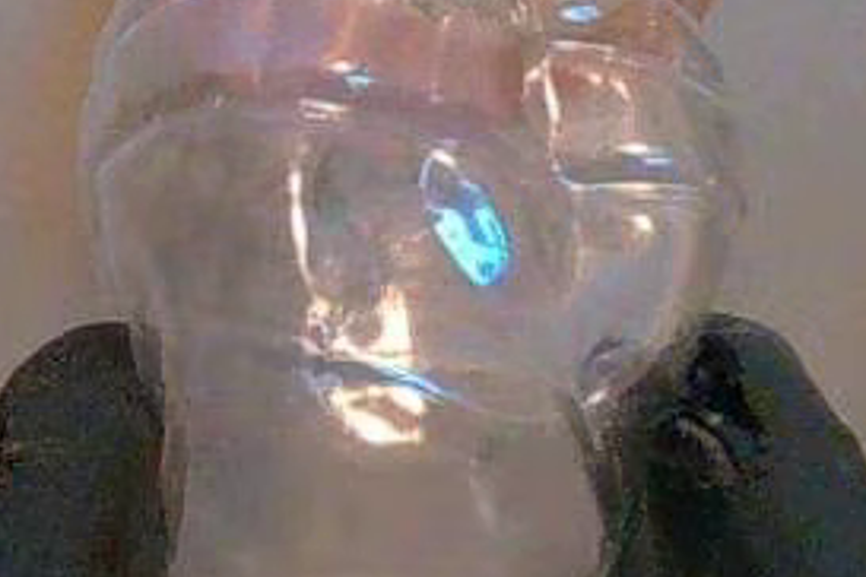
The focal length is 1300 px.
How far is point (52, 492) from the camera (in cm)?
7.7
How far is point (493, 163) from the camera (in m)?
0.09
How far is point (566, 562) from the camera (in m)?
0.09
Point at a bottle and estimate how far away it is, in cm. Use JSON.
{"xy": [410, 141], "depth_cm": 8.8}
